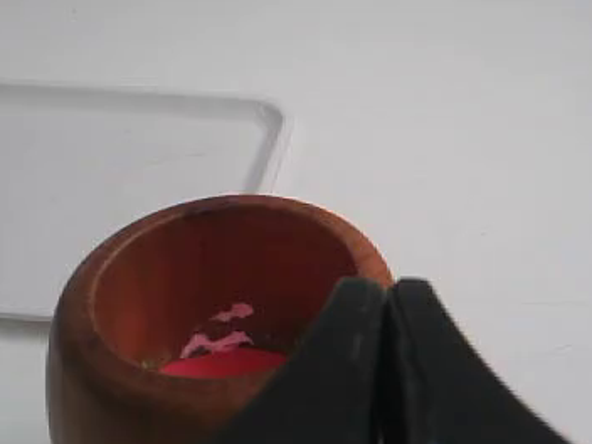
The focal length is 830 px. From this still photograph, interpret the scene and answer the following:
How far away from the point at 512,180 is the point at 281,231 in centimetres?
22.7

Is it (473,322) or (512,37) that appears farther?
(512,37)

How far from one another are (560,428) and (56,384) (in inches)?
7.81

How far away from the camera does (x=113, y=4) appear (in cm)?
65.6

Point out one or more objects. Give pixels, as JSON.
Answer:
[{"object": "mortar", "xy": [130, 354]}]

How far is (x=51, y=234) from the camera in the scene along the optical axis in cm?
42.9

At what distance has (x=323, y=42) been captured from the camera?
1.966 feet

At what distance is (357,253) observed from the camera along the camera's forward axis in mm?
250

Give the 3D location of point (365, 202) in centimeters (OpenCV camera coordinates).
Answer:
(3.8, -1.0, 44.5)

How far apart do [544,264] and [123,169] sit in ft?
0.770

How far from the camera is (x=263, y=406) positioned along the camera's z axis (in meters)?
0.083

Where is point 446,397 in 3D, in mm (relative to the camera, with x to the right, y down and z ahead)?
(15, 17, 83)

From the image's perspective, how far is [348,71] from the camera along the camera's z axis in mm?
563

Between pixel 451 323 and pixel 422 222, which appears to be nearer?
pixel 451 323

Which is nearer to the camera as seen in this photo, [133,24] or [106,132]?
[106,132]

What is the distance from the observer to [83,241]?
424 mm

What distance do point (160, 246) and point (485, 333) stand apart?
170 millimetres

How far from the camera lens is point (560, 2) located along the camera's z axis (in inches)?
25.76
